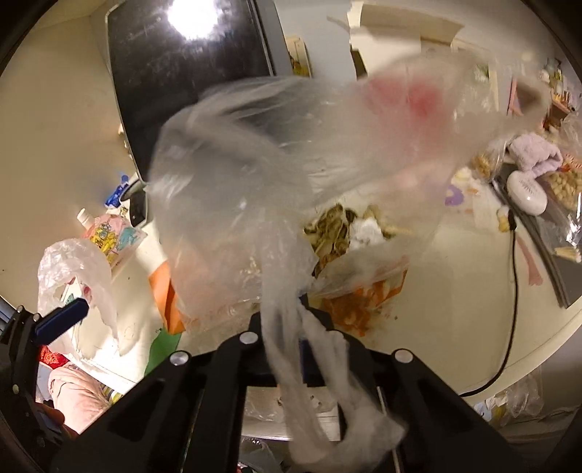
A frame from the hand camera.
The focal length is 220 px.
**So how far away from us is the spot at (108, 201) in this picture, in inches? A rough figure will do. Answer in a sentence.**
The range from the camera to the spot at (108, 201) is 17 inches.

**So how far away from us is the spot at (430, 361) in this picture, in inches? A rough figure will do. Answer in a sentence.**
The range from the camera to the spot at (430, 361) is 5 inches.

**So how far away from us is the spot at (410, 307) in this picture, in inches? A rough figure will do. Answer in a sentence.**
The range from the camera to the spot at (410, 307) is 6 inches.

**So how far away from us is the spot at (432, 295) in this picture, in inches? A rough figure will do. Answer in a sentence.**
The range from the camera to the spot at (432, 295) is 6 inches.

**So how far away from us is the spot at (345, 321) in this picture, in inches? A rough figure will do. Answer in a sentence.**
The range from the camera to the spot at (345, 321) is 7 inches.

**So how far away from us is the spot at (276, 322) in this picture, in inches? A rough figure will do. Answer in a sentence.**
The range from the camera to the spot at (276, 322) is 4 inches.

